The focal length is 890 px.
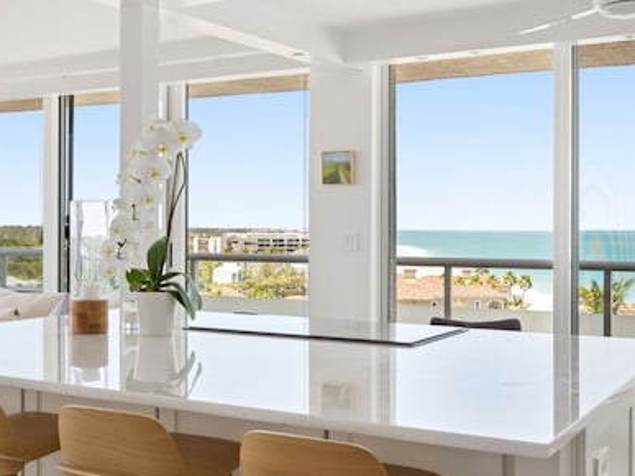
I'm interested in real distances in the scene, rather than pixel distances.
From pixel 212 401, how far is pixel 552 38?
376 centimetres

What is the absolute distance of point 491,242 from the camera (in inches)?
230

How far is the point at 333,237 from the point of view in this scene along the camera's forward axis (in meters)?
6.26

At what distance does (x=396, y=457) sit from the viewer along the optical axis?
2177 millimetres

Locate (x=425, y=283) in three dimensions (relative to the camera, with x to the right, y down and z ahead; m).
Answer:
(0.74, 0.31, 6.14)

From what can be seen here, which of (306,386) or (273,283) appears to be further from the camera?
(273,283)

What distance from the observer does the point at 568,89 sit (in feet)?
17.9

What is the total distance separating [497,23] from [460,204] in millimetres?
1264

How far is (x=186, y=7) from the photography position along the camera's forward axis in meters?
4.42

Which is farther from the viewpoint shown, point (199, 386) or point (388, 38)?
point (388, 38)

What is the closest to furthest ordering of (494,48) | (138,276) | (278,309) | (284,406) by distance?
(284,406), (138,276), (494,48), (278,309)

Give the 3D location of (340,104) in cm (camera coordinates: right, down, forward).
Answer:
(16, -93, 620)

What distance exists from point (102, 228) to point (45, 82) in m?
4.59

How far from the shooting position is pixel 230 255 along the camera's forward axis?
22.7 feet

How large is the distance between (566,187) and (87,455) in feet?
13.2

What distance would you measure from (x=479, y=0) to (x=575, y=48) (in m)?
0.81

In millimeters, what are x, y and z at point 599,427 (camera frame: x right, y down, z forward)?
(663, 446, 2135)

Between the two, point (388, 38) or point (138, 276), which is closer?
point (138, 276)

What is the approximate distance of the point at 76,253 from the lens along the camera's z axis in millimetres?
3216

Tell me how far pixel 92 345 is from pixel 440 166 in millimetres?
3660

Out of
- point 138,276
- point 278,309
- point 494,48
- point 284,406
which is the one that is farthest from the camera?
point 278,309

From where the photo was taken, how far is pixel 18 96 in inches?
302

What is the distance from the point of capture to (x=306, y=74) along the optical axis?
652 cm
